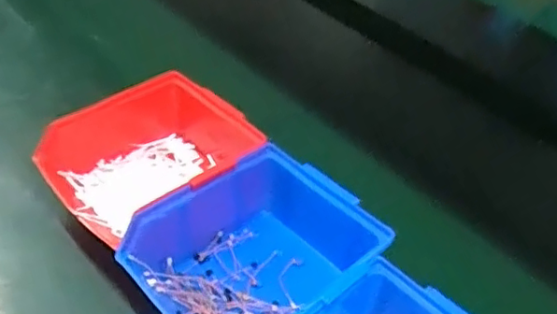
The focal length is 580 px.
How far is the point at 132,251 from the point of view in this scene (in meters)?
0.375

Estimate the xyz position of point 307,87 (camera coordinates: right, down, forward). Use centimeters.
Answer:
(4.5, -10.7, 89.3)

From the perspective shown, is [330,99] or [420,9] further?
[420,9]

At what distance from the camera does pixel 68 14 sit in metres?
0.688

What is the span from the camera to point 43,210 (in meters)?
0.447

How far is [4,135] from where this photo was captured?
50.7 centimetres

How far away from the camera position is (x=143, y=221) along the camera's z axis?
1.219ft

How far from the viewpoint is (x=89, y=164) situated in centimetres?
46.5

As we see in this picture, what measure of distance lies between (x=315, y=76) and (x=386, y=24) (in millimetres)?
135

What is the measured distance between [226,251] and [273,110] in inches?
9.07

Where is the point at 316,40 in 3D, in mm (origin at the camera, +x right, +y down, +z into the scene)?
(56, -173, 869)

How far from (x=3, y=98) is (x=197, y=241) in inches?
10.52

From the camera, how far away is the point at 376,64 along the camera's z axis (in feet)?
2.724

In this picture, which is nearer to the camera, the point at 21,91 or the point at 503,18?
the point at 21,91

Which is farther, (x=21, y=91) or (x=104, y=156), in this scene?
(x=21, y=91)

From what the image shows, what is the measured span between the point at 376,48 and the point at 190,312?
1.823ft

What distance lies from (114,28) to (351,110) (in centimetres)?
35.8

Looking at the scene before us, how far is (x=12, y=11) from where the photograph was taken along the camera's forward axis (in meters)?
0.668

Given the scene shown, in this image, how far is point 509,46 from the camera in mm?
1165

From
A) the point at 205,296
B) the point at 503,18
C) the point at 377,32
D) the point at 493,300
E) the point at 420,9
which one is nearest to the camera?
the point at 205,296

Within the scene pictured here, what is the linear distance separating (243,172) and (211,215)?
3.8 cm

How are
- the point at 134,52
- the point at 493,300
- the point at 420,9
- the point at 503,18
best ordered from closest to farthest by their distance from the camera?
the point at 493,300 → the point at 134,52 → the point at 503,18 → the point at 420,9

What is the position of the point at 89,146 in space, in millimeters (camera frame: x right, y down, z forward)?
(-148, -8, 457)
